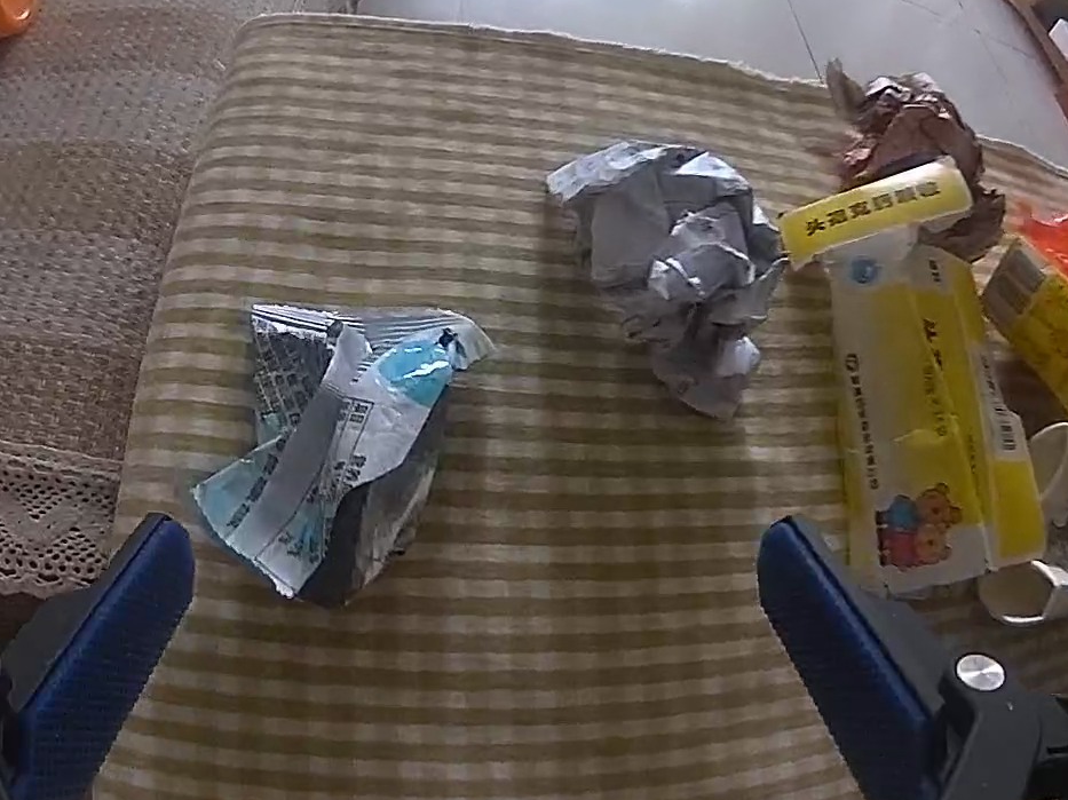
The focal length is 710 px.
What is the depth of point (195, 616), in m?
0.165
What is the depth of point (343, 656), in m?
0.167
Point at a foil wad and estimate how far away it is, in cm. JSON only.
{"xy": [677, 243], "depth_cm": 18.4}
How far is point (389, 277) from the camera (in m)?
0.218
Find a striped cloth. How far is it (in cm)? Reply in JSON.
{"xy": [543, 790], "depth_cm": 15.6}
